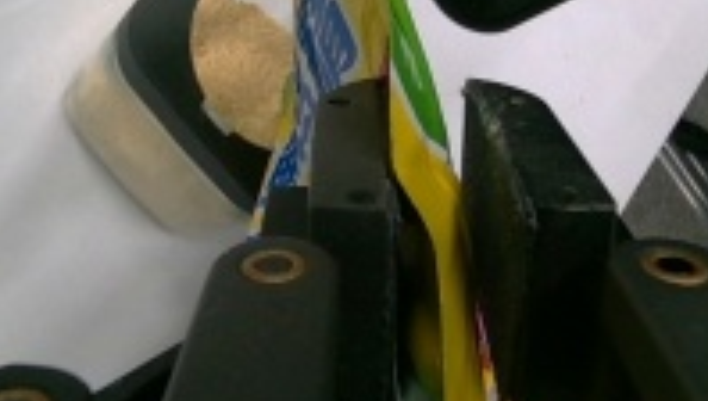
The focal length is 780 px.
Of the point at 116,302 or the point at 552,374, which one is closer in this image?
the point at 552,374

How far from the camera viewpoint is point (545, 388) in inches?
3.42

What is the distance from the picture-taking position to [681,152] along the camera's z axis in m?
1.46

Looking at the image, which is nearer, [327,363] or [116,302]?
[327,363]

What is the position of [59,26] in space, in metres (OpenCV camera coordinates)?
(-0.102, -0.060, 0.263)

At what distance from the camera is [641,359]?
6.9 cm

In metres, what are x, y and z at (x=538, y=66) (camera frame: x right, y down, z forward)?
(0.091, -0.067, 0.381)

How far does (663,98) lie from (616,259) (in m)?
0.39

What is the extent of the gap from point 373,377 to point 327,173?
0.02 m

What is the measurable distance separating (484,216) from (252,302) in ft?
0.12

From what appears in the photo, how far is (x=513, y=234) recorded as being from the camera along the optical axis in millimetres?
84

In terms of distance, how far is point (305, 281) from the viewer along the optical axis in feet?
0.24

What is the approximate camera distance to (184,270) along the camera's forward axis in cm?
27.8

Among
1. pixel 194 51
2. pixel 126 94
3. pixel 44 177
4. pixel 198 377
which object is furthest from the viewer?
pixel 44 177

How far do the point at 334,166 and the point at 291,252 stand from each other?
0.049 ft

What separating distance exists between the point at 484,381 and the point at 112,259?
0.20m

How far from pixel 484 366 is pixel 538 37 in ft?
1.04

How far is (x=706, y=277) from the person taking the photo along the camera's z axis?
74 millimetres

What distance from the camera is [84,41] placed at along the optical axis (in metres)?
0.27

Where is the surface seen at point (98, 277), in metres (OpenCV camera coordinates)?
(-0.086, 0.025, 0.262)

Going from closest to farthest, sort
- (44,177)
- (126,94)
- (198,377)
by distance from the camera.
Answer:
(198,377) → (126,94) → (44,177)

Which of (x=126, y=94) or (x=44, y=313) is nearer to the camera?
(x=126, y=94)

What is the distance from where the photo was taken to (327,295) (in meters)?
0.07
